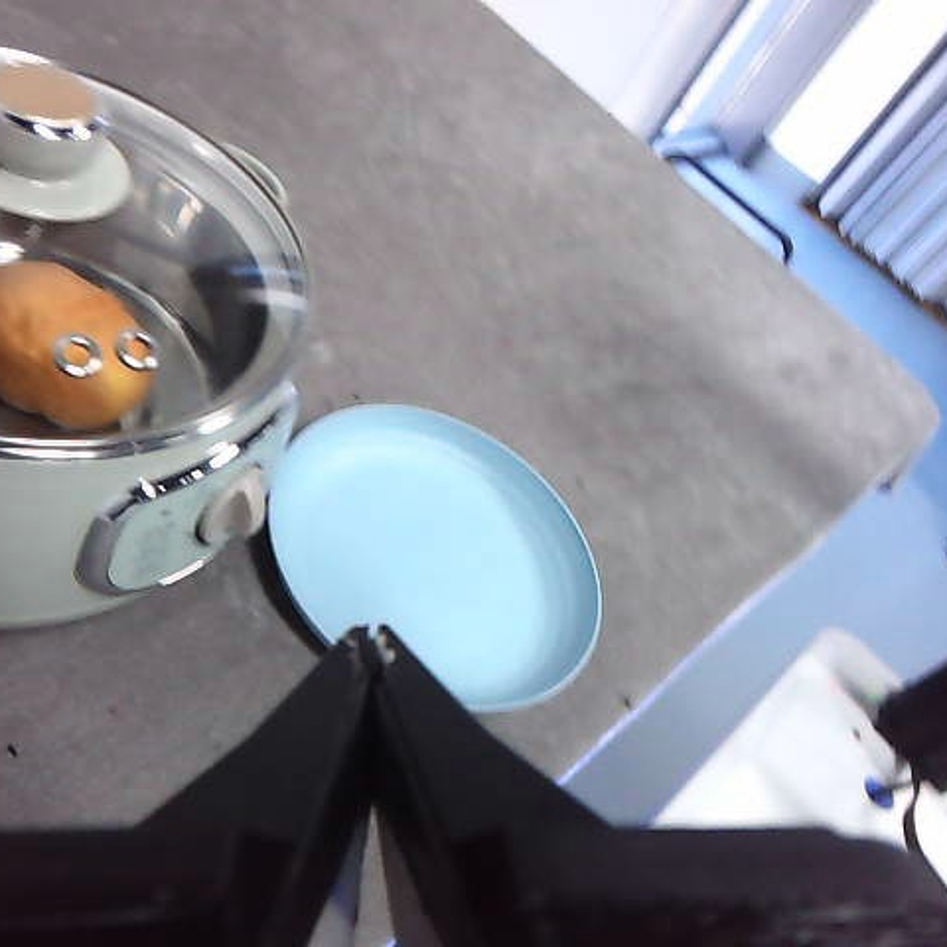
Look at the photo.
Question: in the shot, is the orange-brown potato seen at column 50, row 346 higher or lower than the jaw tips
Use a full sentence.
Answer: The orange-brown potato seen at column 50, row 346 is higher in the shot.

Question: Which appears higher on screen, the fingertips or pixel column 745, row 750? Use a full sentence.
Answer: In the photo, the fingertips appear higher than pixel column 745, row 750.

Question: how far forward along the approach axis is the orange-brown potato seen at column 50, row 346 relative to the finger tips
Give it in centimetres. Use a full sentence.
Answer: Moving straight along its axis, the tool tip reaches the level of the orange-brown potato seen at column 50, row 346 after 25.3 cm.

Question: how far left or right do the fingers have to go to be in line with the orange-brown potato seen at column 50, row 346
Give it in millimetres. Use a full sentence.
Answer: The left/right gap between the gripper fingers and the orange-brown potato seen at column 50, row 346 measures 133 mm left.

